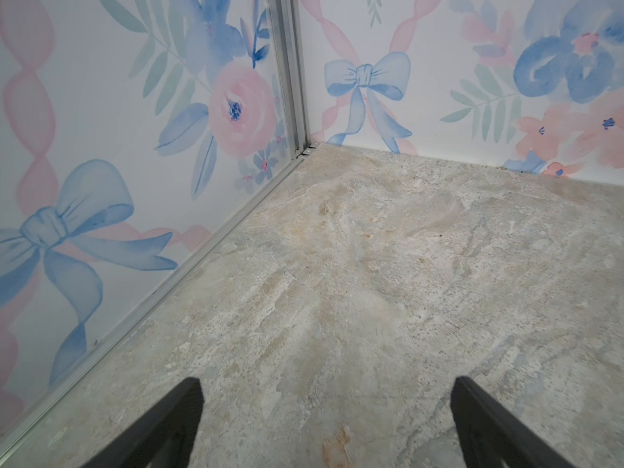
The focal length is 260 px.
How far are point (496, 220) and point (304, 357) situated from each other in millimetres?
256

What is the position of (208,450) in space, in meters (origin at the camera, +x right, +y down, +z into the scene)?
(-0.065, 0.129, 0.169)

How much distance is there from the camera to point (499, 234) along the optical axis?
0.891ft

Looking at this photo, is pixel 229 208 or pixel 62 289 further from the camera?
pixel 229 208

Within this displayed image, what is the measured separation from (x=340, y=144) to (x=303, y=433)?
0.444 meters

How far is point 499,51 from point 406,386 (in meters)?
0.397

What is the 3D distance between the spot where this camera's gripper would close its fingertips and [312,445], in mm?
100

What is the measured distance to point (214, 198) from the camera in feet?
1.248

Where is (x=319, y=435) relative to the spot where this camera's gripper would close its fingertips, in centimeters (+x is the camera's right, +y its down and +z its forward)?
(-0.1, 6.9, 7.2)

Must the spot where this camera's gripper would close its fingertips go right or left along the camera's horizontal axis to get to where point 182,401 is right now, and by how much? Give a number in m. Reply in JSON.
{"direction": "left", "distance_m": 0.046}

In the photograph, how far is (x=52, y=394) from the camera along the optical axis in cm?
22.4

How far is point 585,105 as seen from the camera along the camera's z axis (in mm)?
315

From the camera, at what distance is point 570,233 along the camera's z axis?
0.262m

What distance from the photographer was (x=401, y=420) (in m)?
0.165

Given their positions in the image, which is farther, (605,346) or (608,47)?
(608,47)

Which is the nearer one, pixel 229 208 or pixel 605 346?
pixel 605 346

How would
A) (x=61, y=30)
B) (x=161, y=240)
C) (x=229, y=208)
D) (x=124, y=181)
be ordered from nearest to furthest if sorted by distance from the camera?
(x=61, y=30) → (x=124, y=181) → (x=161, y=240) → (x=229, y=208)

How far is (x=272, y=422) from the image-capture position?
6.87 inches

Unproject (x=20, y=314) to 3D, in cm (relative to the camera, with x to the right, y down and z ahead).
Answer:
(-23.2, 6.0, 22.4)

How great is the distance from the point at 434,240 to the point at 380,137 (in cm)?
25.2

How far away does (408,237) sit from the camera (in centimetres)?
28.5

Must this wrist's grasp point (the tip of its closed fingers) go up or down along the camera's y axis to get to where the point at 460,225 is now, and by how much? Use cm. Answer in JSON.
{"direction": "up", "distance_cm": 6.1}

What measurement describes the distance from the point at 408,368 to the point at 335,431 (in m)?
0.065

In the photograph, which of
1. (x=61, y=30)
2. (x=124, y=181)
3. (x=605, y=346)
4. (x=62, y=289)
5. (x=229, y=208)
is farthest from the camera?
(x=229, y=208)

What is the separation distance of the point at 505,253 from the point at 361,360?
18.3 cm

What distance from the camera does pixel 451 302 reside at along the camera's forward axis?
22.2 centimetres

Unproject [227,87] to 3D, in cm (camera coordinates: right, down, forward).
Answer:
(-11.2, -18.4, 36.4)
